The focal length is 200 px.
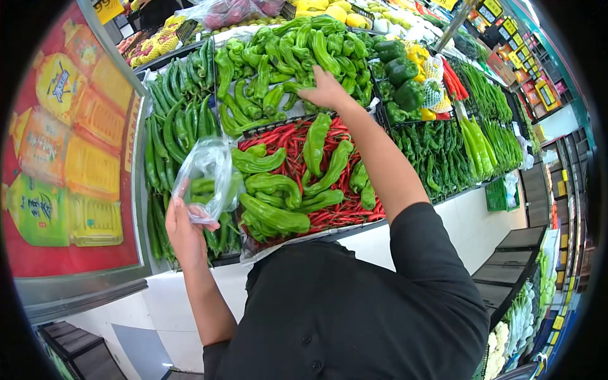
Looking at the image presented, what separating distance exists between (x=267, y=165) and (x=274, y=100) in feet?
0.693

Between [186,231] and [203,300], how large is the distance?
13.1 cm

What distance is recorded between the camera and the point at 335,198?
1.557ft

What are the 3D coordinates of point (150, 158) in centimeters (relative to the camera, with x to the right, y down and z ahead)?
(-41.1, -8.8, 40.1)

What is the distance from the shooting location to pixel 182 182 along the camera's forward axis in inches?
11.24

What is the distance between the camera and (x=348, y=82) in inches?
22.18

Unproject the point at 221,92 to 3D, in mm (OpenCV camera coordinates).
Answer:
(-248, -298, 506)

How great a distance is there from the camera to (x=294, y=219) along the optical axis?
0.467m

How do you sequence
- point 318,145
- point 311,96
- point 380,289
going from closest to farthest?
point 380,289
point 311,96
point 318,145

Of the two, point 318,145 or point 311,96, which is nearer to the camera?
point 311,96

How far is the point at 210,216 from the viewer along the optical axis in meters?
0.287

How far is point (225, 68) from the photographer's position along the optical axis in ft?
1.620

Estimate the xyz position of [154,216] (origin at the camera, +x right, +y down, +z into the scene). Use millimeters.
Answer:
(-423, 72, 432)

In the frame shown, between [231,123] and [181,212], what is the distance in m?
0.364

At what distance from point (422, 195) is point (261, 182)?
34.9cm

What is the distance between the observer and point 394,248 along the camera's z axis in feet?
0.882

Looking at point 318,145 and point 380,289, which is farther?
point 318,145

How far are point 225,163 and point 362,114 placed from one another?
0.270 meters

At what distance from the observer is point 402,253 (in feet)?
0.789

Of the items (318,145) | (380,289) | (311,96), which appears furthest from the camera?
(318,145)

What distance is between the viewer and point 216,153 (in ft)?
1.098

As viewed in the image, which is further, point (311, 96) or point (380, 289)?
point (311, 96)

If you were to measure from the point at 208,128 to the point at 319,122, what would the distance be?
1.009 feet
